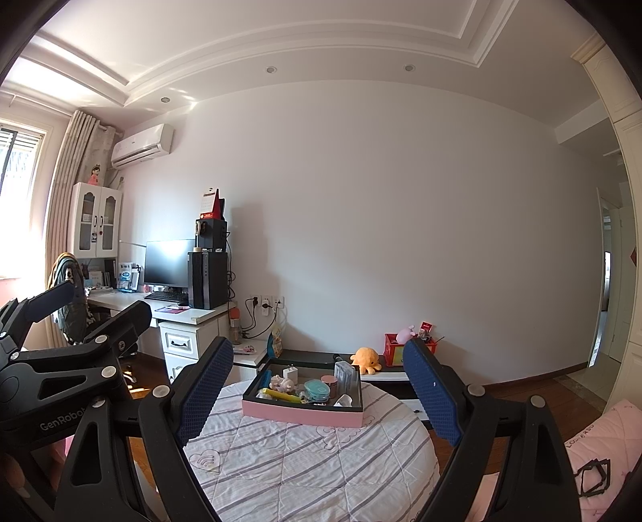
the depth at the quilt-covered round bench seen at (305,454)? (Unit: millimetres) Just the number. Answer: 393
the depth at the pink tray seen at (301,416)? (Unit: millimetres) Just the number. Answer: 495
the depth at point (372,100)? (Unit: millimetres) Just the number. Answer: 1601
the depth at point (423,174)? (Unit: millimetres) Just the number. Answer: 1600
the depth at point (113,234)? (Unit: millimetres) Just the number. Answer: 1886
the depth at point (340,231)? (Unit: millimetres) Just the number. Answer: 1689
